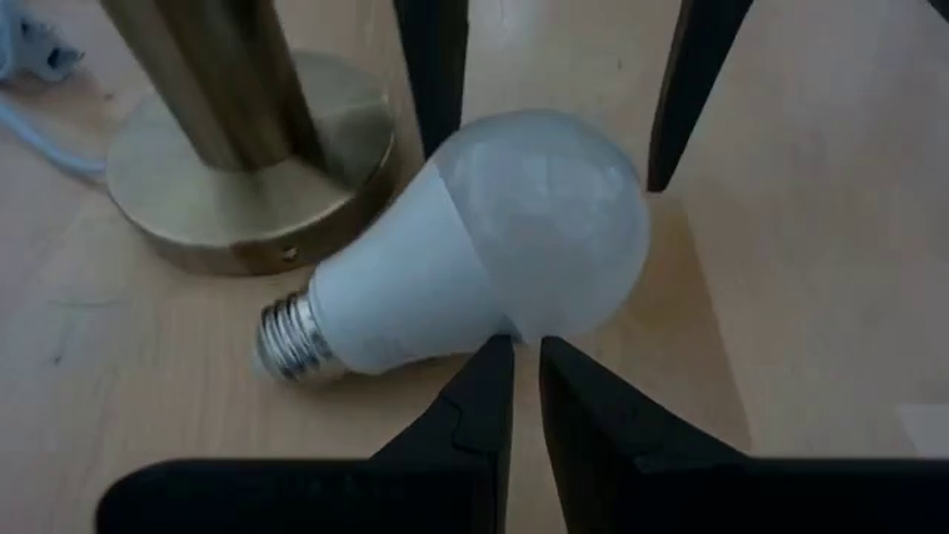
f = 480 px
- Need the left-right offset of the brass socket near (252,141) wrt the fingertips.
- 3.2 in to the left
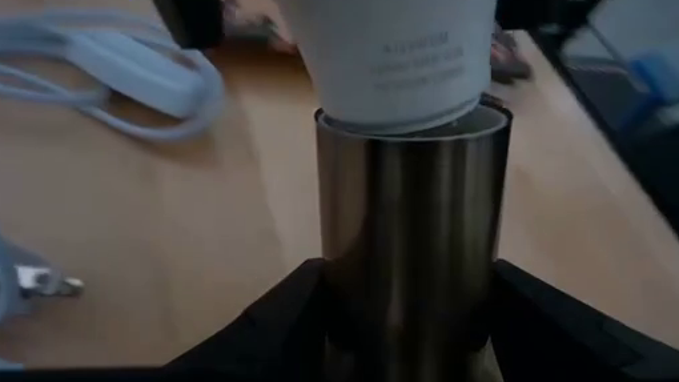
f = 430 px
- Need the left-right offset of the lightbulb near (397,39) wrt the fingertips.
- 0.2 in to the left
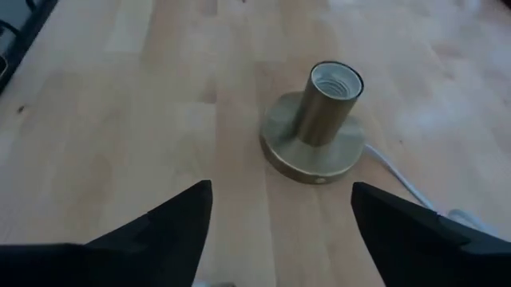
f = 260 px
- Need the left-right offset of the brass socket wrt the fingertips.
- 1.5 in to the right
